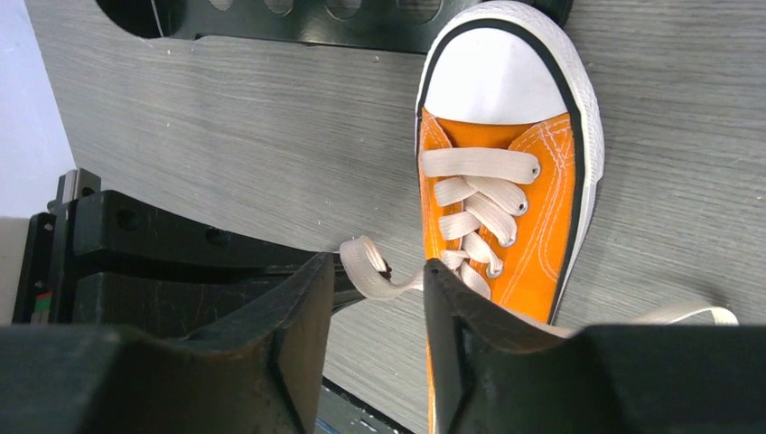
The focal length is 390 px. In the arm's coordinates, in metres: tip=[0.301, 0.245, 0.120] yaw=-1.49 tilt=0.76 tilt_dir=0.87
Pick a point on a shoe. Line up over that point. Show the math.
Shoe: at (509, 136)
Where the gripper would land: (438, 221)
Offset right in the picture ≈ 0.027 m
Offset up in the picture ≈ 0.043 m
Picture right, in the arm's axes = (cos(yaw), sin(yaw)) = (cos(-1.49), sin(-1.49)) = (0.081, -0.997)
Picture up, in the arm's axes = (-sin(yaw), cos(yaw)) = (0.997, 0.081)
Move = offset right · picture right + offset up · picture up = 0.027 · (0.081, -0.997) + 0.043 · (0.997, 0.081) = (0.045, -0.023) m
Goal = tip + move = (0.301, 0.245) + (0.045, -0.023) = (0.346, 0.222) m
Distance to move = √(0.045² + (-0.023)²) = 0.051 m
Already lined up (within 0.02 m)? 0.051 ≥ 0.02, so no
